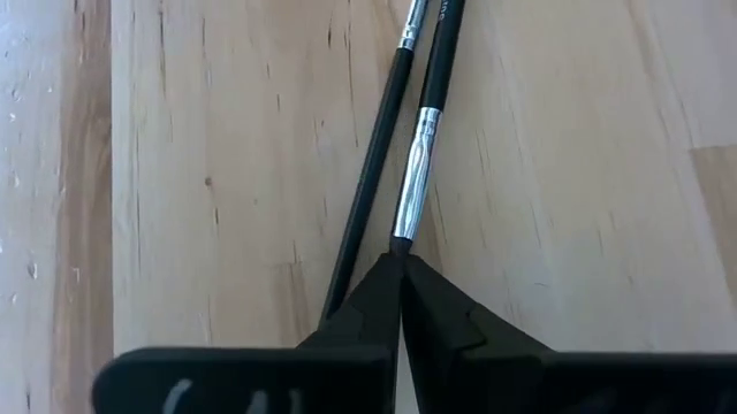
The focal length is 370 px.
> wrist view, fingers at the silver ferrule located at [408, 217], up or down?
up
